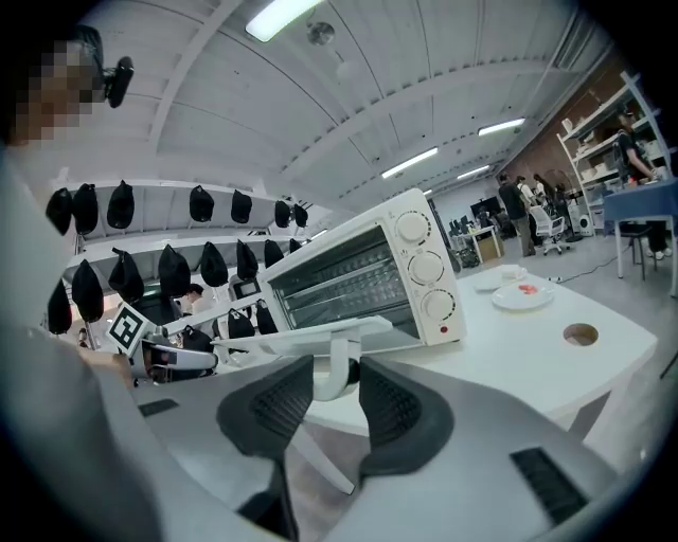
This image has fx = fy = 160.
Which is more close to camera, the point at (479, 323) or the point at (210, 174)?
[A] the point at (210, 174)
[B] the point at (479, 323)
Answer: B
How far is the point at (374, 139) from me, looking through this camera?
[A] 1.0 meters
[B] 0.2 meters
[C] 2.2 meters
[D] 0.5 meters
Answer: C
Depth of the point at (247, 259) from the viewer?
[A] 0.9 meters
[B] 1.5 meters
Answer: A
